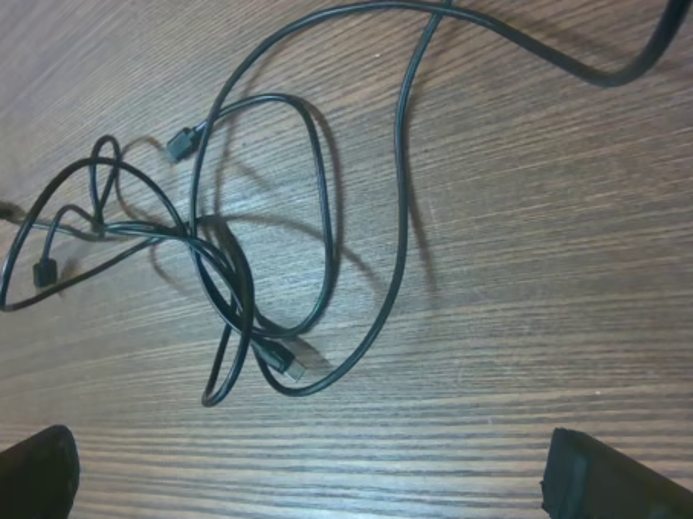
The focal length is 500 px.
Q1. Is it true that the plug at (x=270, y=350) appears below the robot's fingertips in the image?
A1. no

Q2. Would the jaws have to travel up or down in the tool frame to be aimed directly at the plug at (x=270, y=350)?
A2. down

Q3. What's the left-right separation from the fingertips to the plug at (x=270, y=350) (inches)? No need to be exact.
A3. 1 inch left

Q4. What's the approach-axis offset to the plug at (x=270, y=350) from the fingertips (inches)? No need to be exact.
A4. about 5 inches

